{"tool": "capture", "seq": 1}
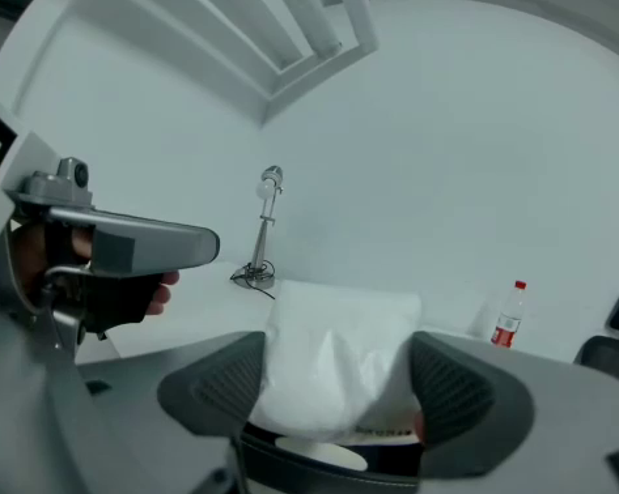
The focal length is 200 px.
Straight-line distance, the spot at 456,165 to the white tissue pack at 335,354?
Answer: 72.9 cm
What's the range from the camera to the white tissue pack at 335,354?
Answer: 8.4 cm
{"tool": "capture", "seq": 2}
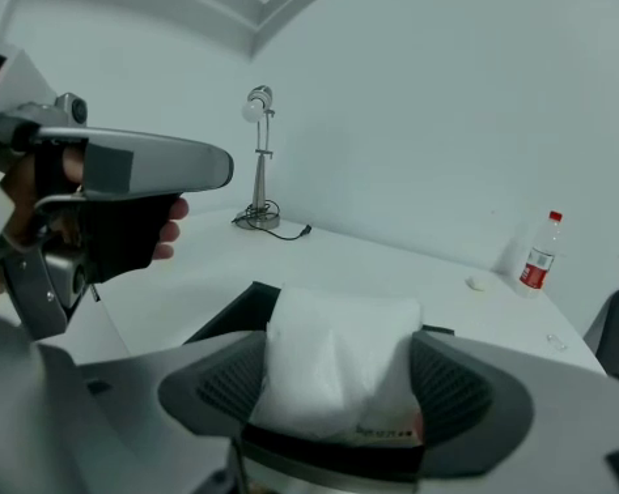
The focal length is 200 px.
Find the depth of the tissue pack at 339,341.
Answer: 8.5 cm
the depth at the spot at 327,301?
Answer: 9.9 cm
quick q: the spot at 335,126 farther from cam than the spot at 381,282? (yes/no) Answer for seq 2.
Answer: yes
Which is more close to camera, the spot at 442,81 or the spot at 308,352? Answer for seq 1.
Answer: the spot at 308,352
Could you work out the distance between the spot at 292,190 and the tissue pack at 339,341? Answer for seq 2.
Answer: 71.4 cm
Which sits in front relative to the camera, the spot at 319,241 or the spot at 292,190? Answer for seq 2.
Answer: the spot at 319,241
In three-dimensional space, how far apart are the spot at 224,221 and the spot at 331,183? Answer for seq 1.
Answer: 51.7 cm
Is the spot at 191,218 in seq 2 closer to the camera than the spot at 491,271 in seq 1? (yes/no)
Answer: no
